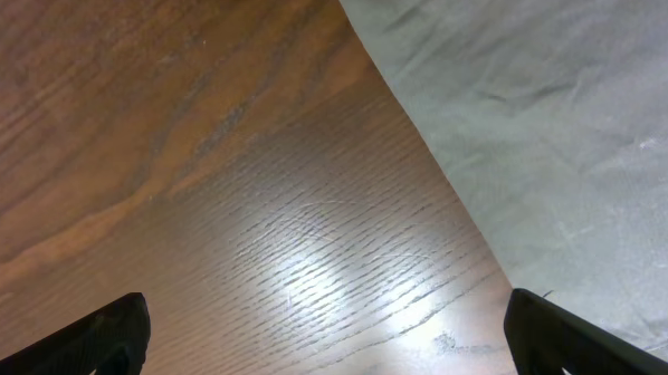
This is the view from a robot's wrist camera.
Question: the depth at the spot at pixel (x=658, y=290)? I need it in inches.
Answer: Approx. 9.4in

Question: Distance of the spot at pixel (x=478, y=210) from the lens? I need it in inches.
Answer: Approx. 8.7in

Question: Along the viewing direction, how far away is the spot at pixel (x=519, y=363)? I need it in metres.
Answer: Approx. 0.090m

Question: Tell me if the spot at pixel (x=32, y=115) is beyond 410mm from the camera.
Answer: No

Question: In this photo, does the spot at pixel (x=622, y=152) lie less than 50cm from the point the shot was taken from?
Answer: Yes

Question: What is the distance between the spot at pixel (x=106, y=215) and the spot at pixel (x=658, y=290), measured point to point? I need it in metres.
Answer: Approx. 0.359m

